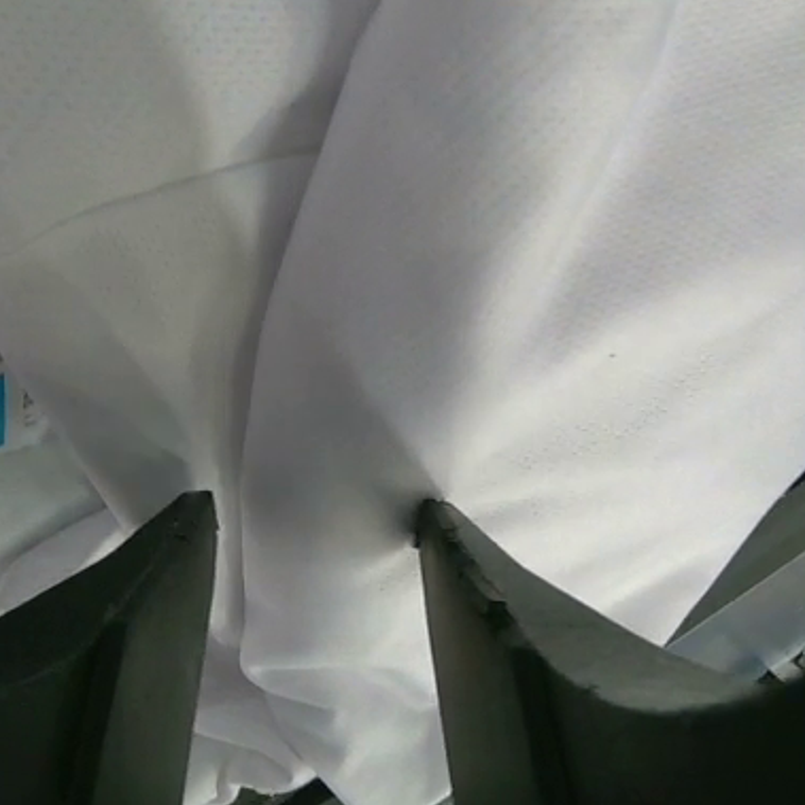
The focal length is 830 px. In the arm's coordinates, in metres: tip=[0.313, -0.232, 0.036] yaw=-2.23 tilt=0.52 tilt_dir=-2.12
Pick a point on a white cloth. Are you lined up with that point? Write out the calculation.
White cloth: pixel (655, 151)
Where the gripper would land: (319, 512)
Error right in the image ≈ 0.047 m
Error up in the image ≈ 0.064 m
Image right, in the arm's axes = (cos(yaw), sin(yaw)) = (cos(-2.23), sin(-2.23)) = (-0.612, -0.790)
Image up, in the arm's axes = (-sin(yaw), cos(yaw)) = (0.790, -0.612)
Move = error right · image right + error up · image up = 0.047 · (-0.612, -0.790) + 0.064 · (0.790, -0.612) = (0.022, -0.076) m
Target = tip + move = (0.313, -0.232) + (0.022, -0.076) = (0.335, -0.308) m
Distance to move = √(0.022² + (-0.076)²) = 0.079 m
Lined up (within 0.02 m)? 0.079 ≥ 0.02, so no
